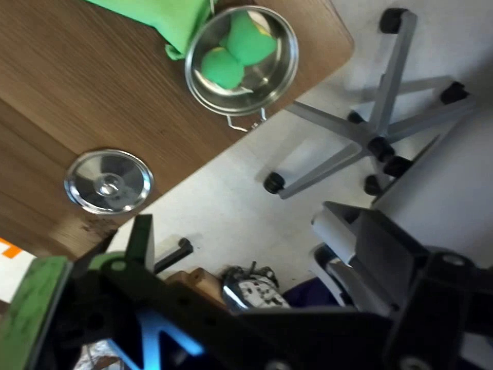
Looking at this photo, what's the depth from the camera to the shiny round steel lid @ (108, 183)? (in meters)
0.427 m
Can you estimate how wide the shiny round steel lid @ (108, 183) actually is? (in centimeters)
9.8 cm
